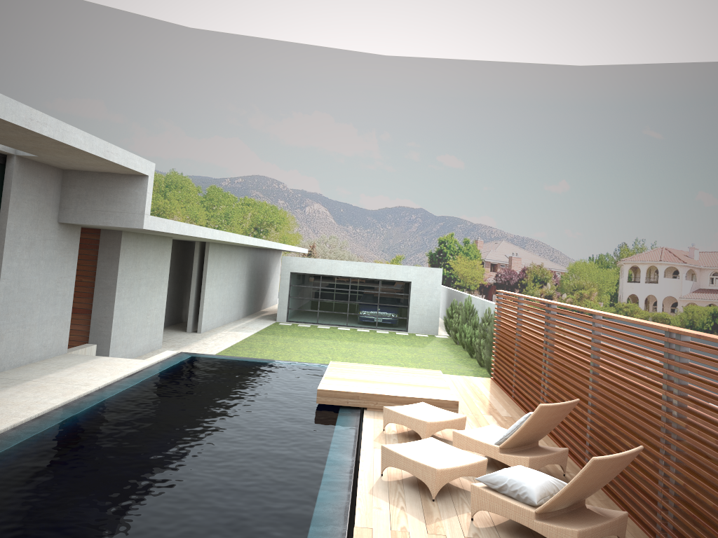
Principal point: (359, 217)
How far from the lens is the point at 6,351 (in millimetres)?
9444

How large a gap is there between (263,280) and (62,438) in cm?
2420

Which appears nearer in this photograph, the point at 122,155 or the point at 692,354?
the point at 692,354

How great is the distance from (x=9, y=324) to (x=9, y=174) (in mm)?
2301

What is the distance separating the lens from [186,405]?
827 cm

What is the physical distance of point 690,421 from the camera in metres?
4.77

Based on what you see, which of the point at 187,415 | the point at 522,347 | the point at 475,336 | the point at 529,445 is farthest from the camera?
the point at 475,336

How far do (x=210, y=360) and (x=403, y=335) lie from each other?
14.0 meters

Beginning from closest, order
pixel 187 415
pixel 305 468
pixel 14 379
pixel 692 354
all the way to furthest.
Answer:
pixel 692 354, pixel 305 468, pixel 187 415, pixel 14 379

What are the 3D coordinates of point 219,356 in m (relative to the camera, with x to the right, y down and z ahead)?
(-2.77, 2.77, 12.26)

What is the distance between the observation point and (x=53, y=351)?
35.6 ft

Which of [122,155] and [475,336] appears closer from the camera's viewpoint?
[122,155]

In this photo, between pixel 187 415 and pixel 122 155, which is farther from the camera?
pixel 122 155

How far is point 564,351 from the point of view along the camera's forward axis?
7.97 metres

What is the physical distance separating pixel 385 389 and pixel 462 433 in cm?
247

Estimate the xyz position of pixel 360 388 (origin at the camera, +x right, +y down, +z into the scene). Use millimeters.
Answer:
(15, 2502, 9035)

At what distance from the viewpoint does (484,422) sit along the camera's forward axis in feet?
28.1

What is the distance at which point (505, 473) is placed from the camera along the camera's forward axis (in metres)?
5.11

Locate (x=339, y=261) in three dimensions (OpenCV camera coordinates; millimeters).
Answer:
(-815, 1887, 26185)

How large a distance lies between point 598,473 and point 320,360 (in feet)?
41.0

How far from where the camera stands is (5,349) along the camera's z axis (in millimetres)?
9422

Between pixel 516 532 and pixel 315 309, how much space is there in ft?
70.5

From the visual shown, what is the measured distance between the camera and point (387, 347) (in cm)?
2059
